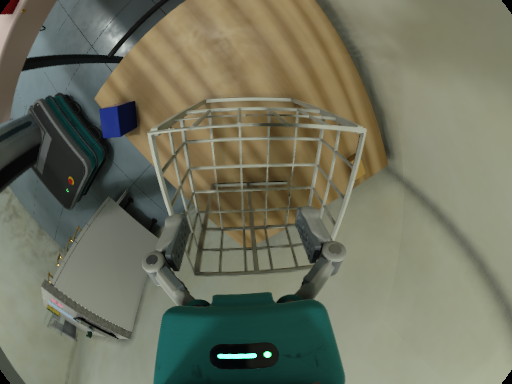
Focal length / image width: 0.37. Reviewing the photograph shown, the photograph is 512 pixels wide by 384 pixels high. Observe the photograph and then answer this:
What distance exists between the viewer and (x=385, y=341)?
0.182 m

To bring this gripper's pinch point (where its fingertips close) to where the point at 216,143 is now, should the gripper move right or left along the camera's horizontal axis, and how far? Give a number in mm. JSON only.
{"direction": "left", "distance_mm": 60}

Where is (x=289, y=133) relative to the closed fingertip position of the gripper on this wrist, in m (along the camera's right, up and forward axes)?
(0.068, 0.121, 0.199)

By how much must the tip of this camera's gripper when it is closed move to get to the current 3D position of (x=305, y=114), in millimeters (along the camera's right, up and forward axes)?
(53, 87, 35)

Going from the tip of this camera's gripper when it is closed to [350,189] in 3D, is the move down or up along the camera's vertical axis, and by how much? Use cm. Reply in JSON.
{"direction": "up", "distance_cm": 2.0}

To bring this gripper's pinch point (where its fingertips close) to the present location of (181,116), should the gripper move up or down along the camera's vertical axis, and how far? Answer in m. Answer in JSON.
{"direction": "up", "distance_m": 0.087}

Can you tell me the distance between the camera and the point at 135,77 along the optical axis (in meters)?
0.232

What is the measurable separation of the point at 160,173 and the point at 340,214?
0.505 ft

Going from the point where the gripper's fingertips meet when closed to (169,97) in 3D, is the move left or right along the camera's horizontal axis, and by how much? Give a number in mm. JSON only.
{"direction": "left", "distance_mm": 135}

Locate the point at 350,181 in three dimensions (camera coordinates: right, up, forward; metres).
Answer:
(0.077, 0.009, 0.140)

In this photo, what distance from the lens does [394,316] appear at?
0.203 meters

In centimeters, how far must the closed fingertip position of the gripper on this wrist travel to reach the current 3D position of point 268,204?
28.4

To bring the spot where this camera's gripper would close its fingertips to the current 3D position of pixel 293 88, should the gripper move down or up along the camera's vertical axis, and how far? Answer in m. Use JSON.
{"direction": "up", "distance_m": 0.188}

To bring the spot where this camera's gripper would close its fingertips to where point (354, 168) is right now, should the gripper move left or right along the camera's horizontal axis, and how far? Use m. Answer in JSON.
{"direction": "right", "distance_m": 0.087}

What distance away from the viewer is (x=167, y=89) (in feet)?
0.836

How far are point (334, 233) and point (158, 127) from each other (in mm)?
177

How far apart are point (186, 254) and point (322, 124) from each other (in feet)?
0.546

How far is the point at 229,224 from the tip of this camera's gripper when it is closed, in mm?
313

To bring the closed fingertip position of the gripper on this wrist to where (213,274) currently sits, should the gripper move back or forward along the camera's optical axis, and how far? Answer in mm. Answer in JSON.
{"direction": "forward", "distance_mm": 76}

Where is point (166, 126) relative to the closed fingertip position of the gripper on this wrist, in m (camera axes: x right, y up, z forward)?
(-0.056, 0.065, 0.003)
